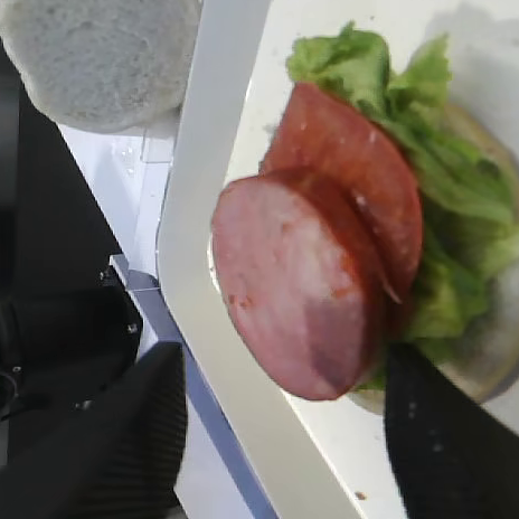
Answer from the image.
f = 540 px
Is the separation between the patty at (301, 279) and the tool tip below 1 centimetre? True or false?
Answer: False.
